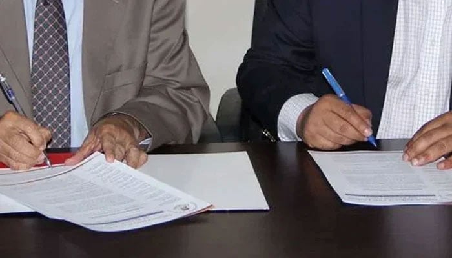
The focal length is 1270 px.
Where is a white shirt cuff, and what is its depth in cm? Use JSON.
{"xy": [292, 115], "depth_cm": 213.8}
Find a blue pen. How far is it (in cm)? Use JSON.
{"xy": [341, 95], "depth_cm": 204.3}
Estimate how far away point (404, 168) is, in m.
1.866
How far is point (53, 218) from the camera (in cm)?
168.8
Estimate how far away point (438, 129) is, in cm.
191.7
